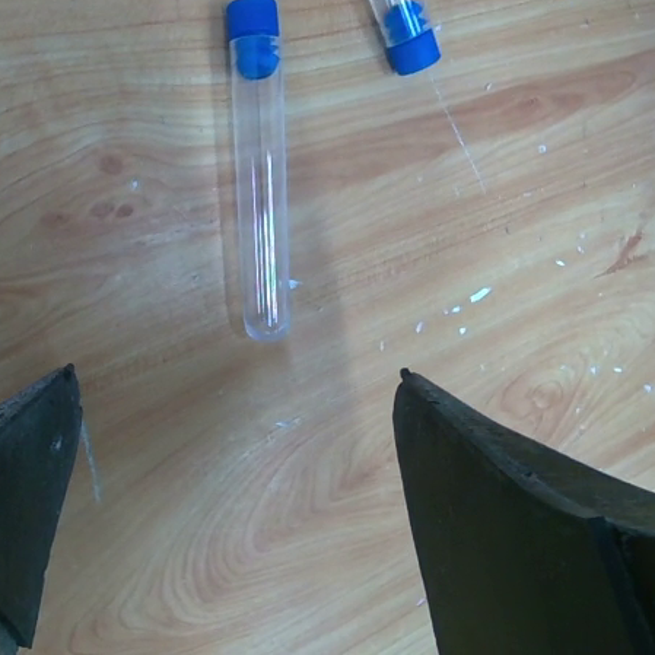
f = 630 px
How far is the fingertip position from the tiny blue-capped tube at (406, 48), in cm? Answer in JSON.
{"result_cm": 10.5}
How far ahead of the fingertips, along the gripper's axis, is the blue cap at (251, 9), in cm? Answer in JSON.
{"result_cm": 7.4}
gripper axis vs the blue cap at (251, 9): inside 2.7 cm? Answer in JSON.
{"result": false}
